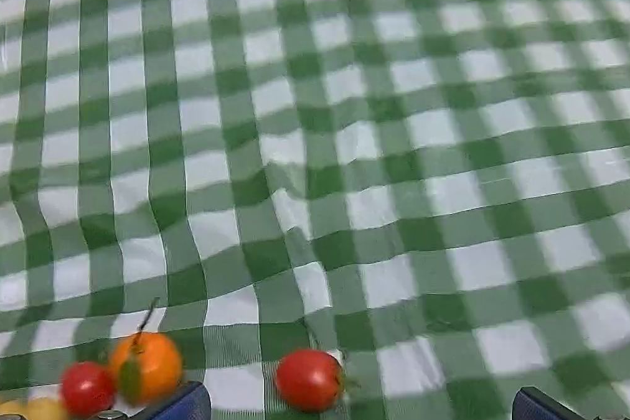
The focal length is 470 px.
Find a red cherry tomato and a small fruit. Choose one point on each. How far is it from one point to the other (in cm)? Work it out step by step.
Red cherry tomato: pixel (309, 377), depth ≈ 21.7 cm
Small fruit: pixel (47, 416), depth ≈ 19.3 cm
Offset across the image ≈ 14.0 cm
Depth offset = 21.7 - 19.3 = 2.4 cm
Straight-line distance = √(offset across the image² + depth offset²) = √(14.0² + 2.4²) = 14.2 cm
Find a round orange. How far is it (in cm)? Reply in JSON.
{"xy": [154, 351], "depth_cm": 22.0}
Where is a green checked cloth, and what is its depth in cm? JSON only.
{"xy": [472, 130], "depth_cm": 32.7}
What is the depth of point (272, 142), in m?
0.333
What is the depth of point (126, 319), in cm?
27.0
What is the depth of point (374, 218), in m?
0.302
